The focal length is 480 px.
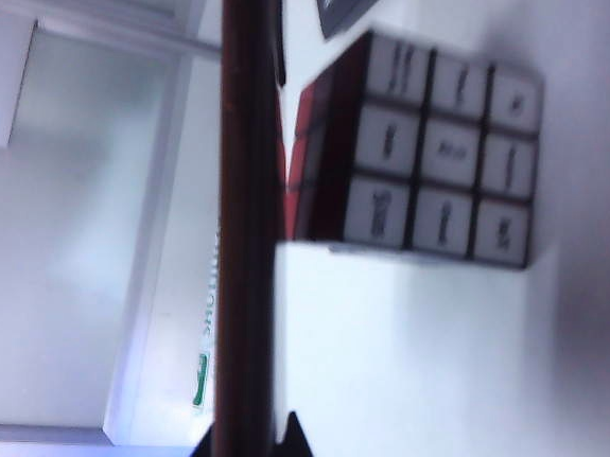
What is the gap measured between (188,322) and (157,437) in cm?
15.6

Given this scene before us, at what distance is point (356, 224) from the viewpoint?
121 mm

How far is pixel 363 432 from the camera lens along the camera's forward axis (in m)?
0.212

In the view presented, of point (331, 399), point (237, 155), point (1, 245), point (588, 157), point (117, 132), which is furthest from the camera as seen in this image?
point (117, 132)

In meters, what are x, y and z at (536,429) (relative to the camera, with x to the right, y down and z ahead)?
(0.060, 0.053, 0.126)

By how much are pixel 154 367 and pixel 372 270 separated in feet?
1.708

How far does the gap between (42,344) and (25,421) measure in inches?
3.88

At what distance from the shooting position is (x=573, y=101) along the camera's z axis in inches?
5.19

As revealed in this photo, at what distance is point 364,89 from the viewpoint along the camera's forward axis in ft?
0.402

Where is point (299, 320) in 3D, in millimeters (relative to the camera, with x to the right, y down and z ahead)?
(-3, 60, 311)

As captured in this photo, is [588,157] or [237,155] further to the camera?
[588,157]

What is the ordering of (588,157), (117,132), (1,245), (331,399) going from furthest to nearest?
(117,132)
(1,245)
(331,399)
(588,157)

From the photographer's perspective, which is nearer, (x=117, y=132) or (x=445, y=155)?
(x=445, y=155)

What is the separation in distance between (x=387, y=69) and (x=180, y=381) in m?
0.630

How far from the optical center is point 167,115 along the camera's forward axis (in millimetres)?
697

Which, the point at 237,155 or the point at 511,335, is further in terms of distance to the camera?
the point at 511,335

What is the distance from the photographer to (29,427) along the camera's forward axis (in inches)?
24.45

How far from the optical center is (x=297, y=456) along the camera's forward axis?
8.2cm

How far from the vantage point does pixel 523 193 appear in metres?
0.137

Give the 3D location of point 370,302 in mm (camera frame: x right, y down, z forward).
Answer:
(31, 35, 225)

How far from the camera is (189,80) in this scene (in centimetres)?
71.1

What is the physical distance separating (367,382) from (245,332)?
0.153m

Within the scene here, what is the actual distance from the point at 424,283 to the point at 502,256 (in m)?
0.054
